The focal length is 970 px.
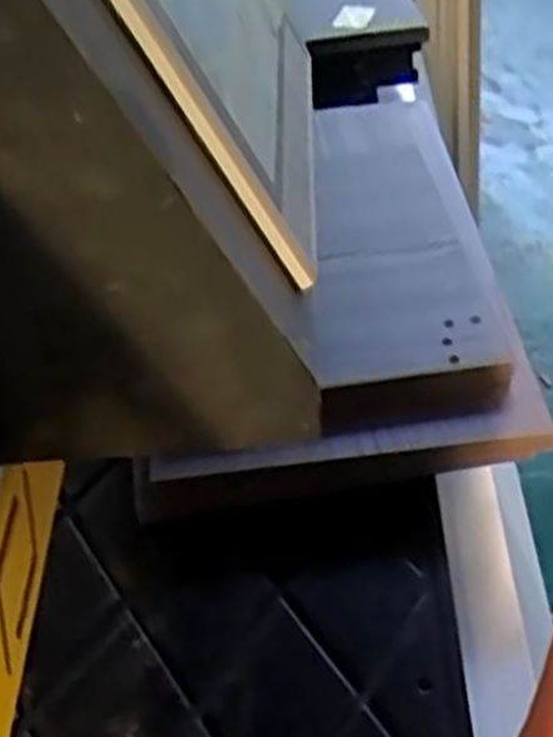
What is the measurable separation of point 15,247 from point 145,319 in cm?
4.3

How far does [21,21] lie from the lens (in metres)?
0.26

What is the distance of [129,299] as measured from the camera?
0.32 m

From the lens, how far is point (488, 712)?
2.356 feet

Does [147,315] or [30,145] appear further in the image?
[147,315]

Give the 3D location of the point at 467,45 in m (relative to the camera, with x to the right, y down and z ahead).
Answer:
(0.371, -0.603, 1.935)

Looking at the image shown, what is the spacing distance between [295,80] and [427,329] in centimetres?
35.2

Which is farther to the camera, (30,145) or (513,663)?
(513,663)

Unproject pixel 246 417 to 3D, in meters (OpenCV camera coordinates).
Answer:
(-0.010, 0.018, 0.345)

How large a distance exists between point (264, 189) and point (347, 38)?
87.3 cm

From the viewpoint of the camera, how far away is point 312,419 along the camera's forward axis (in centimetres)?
34.7

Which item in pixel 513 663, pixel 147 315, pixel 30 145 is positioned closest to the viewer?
pixel 30 145

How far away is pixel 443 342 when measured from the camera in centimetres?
76.4

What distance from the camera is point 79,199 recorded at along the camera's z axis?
0.30 m

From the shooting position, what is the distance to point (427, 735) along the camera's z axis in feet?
1.85

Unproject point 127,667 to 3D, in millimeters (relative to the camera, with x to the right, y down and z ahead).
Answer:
(-98, 198, 627)

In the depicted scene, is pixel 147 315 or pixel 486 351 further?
pixel 486 351

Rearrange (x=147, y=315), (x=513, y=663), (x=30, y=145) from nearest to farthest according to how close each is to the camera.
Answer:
(x=30, y=145) → (x=147, y=315) → (x=513, y=663)

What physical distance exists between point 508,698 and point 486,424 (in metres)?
0.22

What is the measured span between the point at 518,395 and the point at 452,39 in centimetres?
134.2

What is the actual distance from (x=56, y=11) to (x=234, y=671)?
0.45 metres

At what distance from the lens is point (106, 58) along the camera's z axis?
27.9cm

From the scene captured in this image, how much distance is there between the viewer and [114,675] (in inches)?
24.52
